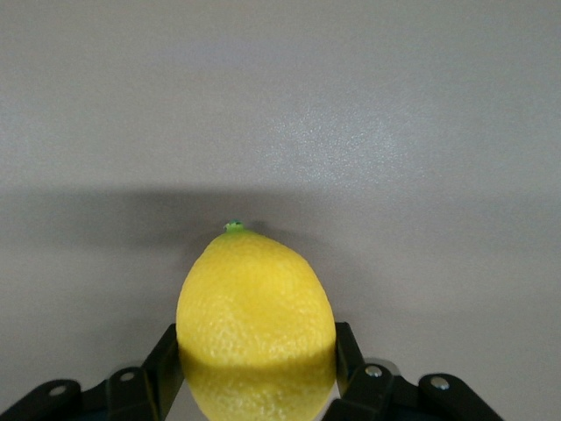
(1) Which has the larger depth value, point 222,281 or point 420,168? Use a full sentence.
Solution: Of point 222,281 and point 420,168, the more distant from the viewpoint is point 420,168.
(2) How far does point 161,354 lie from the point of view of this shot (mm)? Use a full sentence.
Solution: The distance between the camera and point 161,354 comes out to 126 mm.
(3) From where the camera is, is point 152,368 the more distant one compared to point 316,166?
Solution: No
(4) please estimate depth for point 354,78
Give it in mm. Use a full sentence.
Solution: The depth of point 354,78 is 161 mm.
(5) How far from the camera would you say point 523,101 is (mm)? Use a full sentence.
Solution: Point 523,101 sits 165 mm from the camera.
